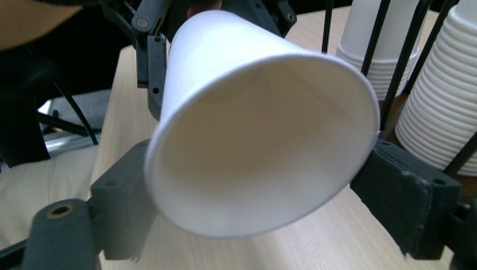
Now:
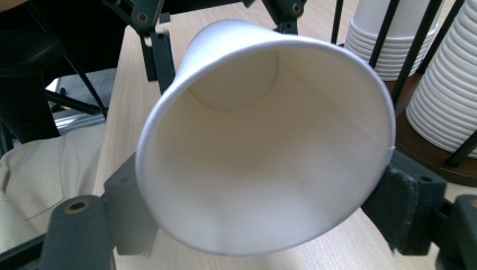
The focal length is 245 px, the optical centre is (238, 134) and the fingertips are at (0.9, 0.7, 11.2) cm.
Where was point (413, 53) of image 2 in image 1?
[398, 74]
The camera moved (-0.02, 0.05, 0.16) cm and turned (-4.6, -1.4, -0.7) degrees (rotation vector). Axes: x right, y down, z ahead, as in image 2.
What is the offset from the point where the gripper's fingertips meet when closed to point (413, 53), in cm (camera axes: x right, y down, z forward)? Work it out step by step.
Match in image 1: (398, 74)
Lens distortion: small
Corrected for the turn = (398, 74) rotated by (4.6, 1.4, 0.7) degrees = (411, 54)
Parallax in x = 411 - 413 = -2 px, too small to triangulate
Depth by eye ≈ 17.7 cm
Right of the camera ≈ 12.8 cm
Down from the camera ≈ -5.9 cm
Offset = (right, down, depth) - fingertips = (12.8, -5.9, 17.7) - (0.9, 0.7, 11.2) = (11.9, -6.6, 6.5) cm
Is that point where the fingertips would close? no
